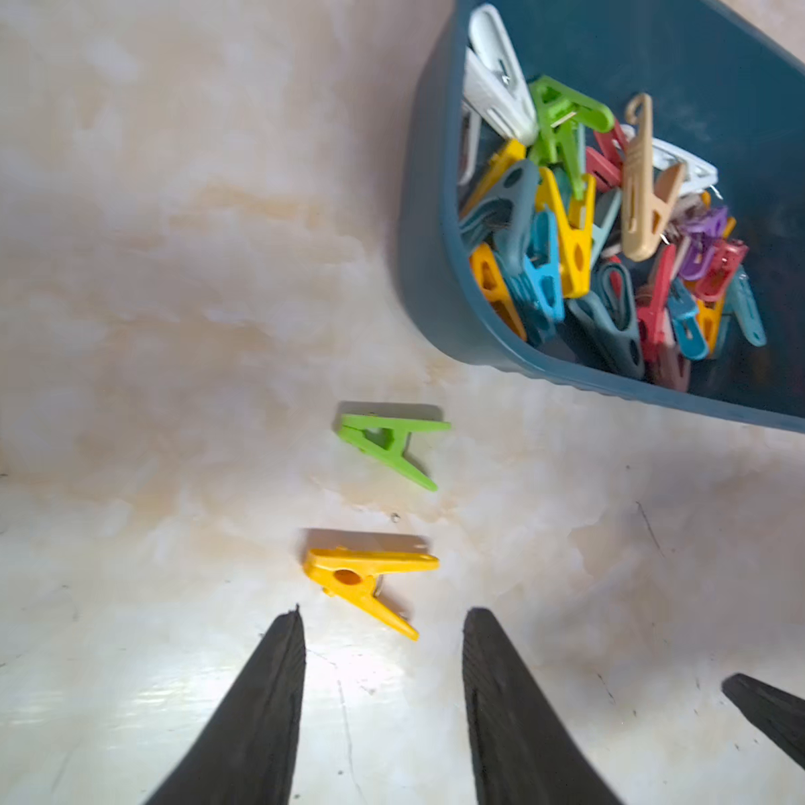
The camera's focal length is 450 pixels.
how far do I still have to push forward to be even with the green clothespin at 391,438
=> 9.3 cm
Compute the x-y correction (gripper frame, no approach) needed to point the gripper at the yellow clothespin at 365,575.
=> 0.3 cm to the left, 5.1 cm down
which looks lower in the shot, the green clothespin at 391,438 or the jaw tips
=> the jaw tips
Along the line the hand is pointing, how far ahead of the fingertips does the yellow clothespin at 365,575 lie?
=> 6.3 cm
